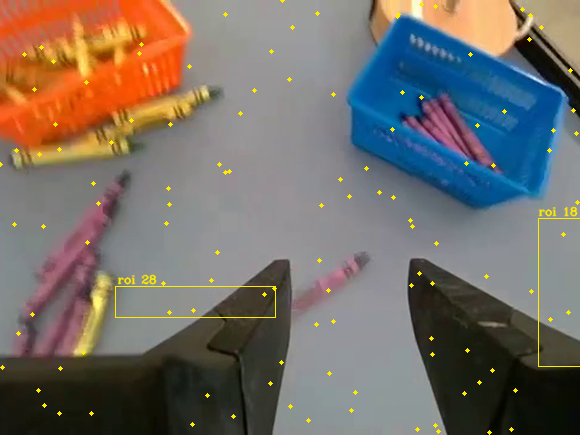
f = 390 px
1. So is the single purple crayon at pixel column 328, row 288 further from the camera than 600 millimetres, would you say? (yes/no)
no
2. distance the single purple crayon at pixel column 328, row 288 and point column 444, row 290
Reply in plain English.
The single purple crayon at pixel column 328, row 288 and point column 444, row 290 are 195 millimetres apart.
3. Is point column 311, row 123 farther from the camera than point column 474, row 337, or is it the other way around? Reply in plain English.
For point column 311, row 123 versus point column 474, row 337, the deeper object is point column 311, row 123.
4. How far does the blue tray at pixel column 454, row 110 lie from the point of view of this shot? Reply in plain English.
The blue tray at pixel column 454, row 110 sits 337 millimetres from the camera.
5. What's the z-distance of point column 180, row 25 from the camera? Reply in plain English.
Point column 180, row 25 sits 292 millimetres from the camera.
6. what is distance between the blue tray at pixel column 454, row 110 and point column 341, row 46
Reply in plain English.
The distance from the blue tray at pixel column 454, row 110 to point column 341, row 46 is 125 millimetres.
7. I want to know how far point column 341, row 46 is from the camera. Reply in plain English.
From the lens, point column 341, row 46 is about 376 millimetres away.
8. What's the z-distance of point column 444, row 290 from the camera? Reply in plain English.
Seen from the camera, point column 444, row 290 lies at a depth of 84 millimetres.
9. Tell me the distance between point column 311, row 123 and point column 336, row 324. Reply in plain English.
Taking depth into account, point column 311, row 123 and point column 336, row 324 are 168 millimetres apart.
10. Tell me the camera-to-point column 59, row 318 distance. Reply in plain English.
Seen from the camera, point column 59, row 318 lies at a depth of 249 millimetres.
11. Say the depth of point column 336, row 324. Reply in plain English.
From the lens, point column 336, row 324 is about 269 millimetres away.
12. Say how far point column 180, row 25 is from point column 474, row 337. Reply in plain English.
Point column 180, row 25 and point column 474, row 337 are 297 millimetres apart.
